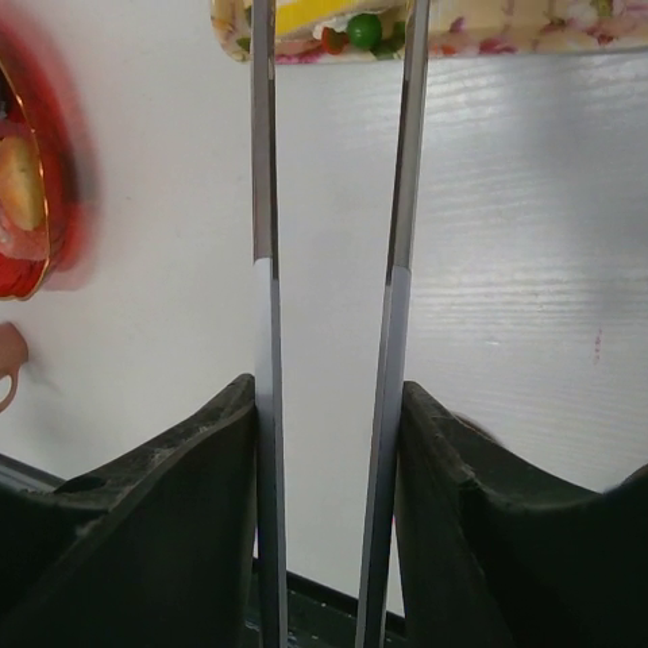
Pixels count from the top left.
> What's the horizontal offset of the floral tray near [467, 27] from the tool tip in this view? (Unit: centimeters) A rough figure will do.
5 to the right
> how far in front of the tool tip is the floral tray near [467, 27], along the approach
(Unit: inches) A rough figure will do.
5
